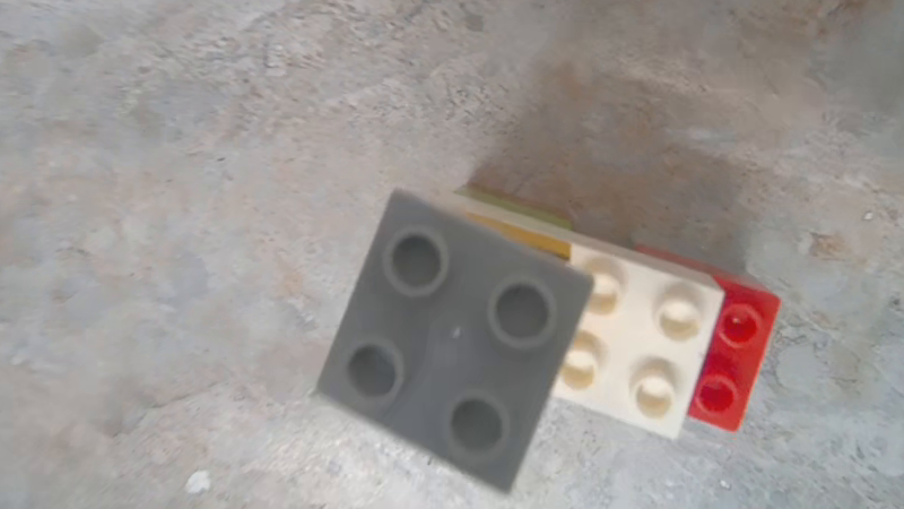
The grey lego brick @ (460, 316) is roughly 31 millimetres across.
